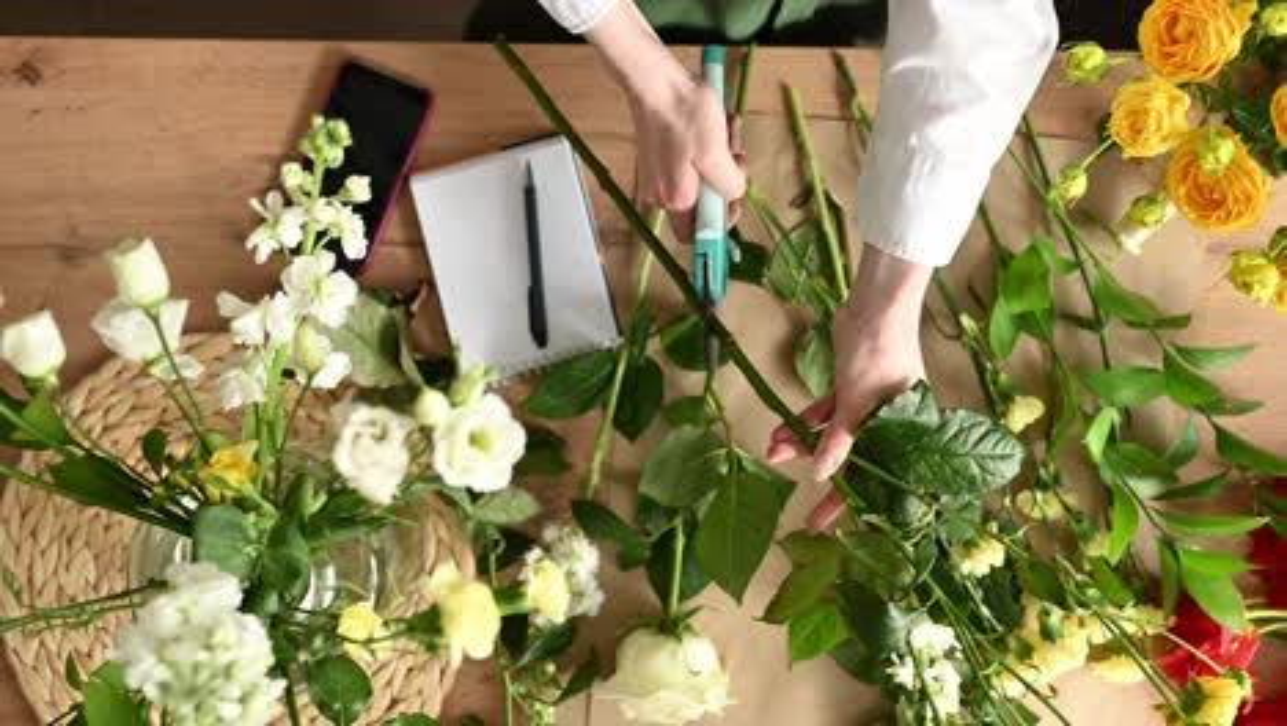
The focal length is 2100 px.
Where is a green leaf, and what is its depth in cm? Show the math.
Location: (939, 446)
Edge pixels: (862, 430), (1021, 463)
Size in the image = sqrt((1021 - 862)^2 + (463 - 430)^2) = 162 px
True size: about 10.6 cm
Depth = focal length * true size / size in the image = 2100 * 10.6 / 162 = 137.4 cm
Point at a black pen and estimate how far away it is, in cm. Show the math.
Location: (534, 265)
Edge pixels: (529, 163), (543, 347)
Size in the image = sqrt((543 - 529)^2 + (347 - 163)^2) = 185 px
True size: about 13.8 cm
Depth = focal length * true size / size in the image = 2100 * 13.8 / 185 = 156.6 cm
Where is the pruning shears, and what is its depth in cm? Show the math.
Location: (713, 229)
Edge pixels: (710, 369), (713, 45)
Size in the image = sqrt((713 - 710)^2 + (369 - 45)^2) = 324 px
True size: about 23.5 cm
Depth = focal length * true size / size in the image = 2100 * 23.5 / 324 = 152.3 cm
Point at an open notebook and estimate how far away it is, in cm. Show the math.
Location: (501, 257)
Edge pixels: (479, 158), (554, 361)
Size in the image = sqrt((554 - 479)^2 + (361 - 158)^2) = 216 px
True size: about 16.3 cm
Depth = focal length * true size / size in the image = 2100 * 16.3 / 216 = 158.5 cm
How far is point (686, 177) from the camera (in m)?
1.519
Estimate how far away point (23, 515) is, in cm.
151.0
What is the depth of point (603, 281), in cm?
157.8
